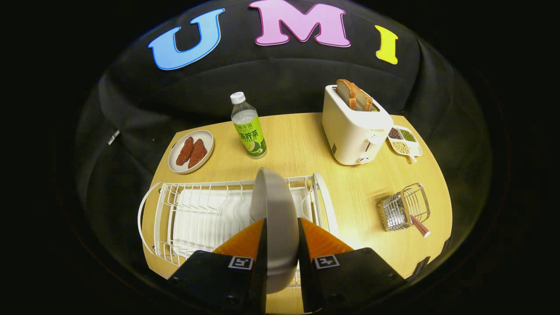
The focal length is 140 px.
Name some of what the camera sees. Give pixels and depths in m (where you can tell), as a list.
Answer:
- spoon (420, 226)
- bottle (248, 127): 0.298 m
- plate (275, 205)
- rack (197, 214): 0.296 m
- table (302, 144): 0.431 m
- toaster (355, 131): 0.259 m

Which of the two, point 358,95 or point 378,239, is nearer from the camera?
point 378,239

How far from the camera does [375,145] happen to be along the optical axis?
0.936 ft

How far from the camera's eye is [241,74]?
38.8cm

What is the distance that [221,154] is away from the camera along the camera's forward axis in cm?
41.9

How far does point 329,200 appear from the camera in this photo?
0.191m

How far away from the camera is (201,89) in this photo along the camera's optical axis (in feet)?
1.301

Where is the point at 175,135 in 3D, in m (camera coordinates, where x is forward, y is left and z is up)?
(0.504, 0.491, 0.143)

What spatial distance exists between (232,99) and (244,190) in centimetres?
23.6

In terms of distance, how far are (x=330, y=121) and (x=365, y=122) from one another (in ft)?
0.451

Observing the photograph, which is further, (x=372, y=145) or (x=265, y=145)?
(x=265, y=145)

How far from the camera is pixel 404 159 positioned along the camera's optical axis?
0.360 meters

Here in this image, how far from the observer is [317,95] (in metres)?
0.516

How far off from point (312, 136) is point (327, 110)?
0.111 m

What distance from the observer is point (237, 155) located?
413 millimetres

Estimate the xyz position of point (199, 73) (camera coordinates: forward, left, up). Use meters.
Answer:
(0.337, 0.297, 0.361)

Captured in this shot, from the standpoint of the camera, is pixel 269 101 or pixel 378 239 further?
pixel 269 101

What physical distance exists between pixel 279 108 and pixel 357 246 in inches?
23.48
